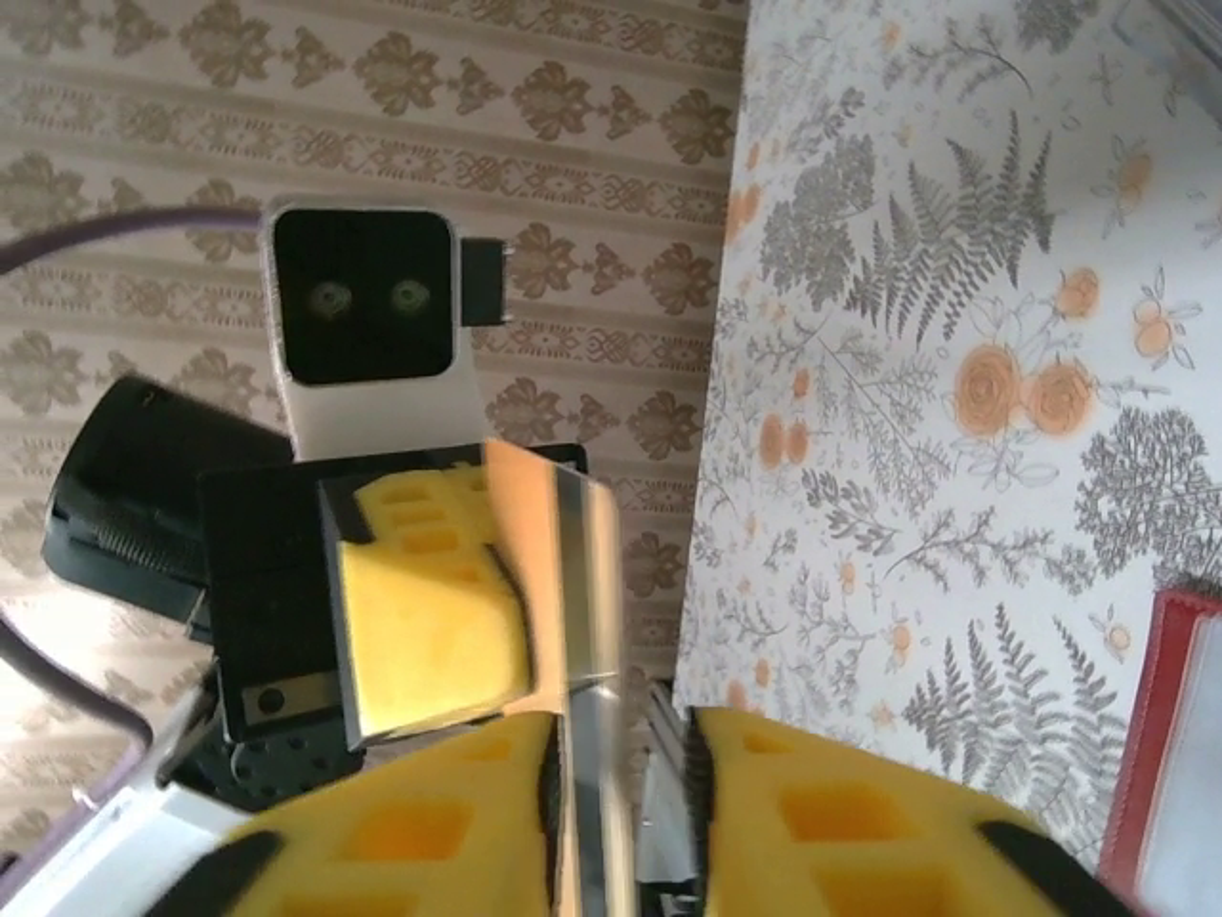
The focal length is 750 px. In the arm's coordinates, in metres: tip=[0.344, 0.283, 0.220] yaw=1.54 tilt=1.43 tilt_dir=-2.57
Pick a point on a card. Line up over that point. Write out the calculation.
Card: pixel (583, 575)
Where the gripper would land: (626, 742)
Offset right in the image ~ 0.003 m
Offset up in the image ~ 0.020 m
Image right, in the arm's axes = (cos(yaw), sin(yaw)) = (cos(1.54), sin(1.54)) = (0.031, 1.000)
Image up, in the arm's axes = (-sin(yaw), cos(yaw)) = (-1.000, 0.031)
Move = offset right * image right + offset up * image up = 0.003 * (0.031, 1.000) + 0.020 * (-1.000, 0.031) = (-0.020, 0.004) m
Target = tip + move = (0.344, 0.283) + (-0.020, 0.004) = (0.324, 0.287) m
Length of the move = sqrt((-0.020)**2 + 0.004**2) = 0.02040 m
Lined up before the move (within 0.02 m)? 0.02040 >= 0.02, so no
